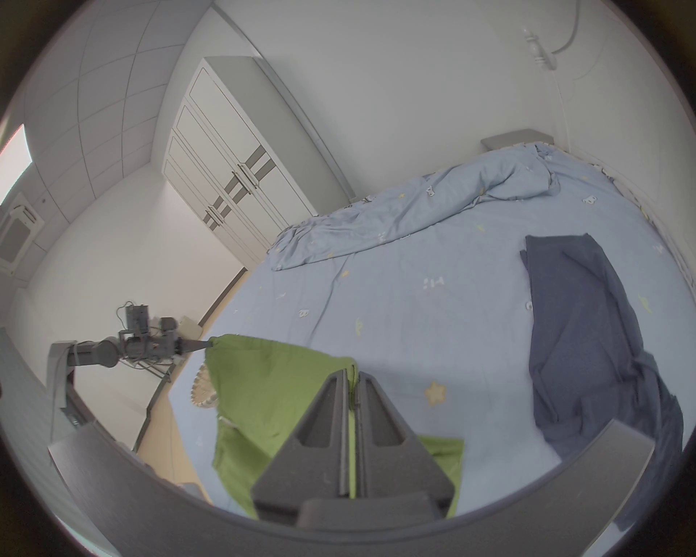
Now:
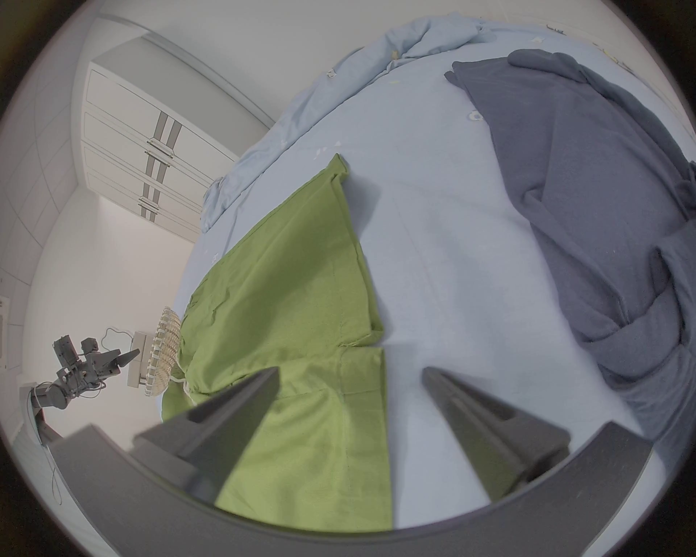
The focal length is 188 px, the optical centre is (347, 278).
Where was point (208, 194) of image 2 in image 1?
[283, 236]
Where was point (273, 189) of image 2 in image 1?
[379, 285]
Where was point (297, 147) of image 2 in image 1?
[396, 251]
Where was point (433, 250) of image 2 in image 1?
[494, 383]
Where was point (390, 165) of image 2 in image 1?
[480, 325]
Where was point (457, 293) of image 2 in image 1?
[499, 402]
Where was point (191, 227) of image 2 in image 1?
[246, 249]
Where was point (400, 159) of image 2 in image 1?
[486, 324]
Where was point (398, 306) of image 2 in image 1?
[477, 403]
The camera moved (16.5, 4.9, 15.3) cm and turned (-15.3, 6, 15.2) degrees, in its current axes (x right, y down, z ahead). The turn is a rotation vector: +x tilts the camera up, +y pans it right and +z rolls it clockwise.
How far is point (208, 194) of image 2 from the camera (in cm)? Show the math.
Same point in image 1: (283, 236)
Lens distortion: too large to triangulate
Depth by eye ~ 88.0 cm
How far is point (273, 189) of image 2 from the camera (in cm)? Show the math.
Same point in image 1: (379, 285)
Lens distortion: too large to triangulate
Depth by eye ~ 33.8 cm
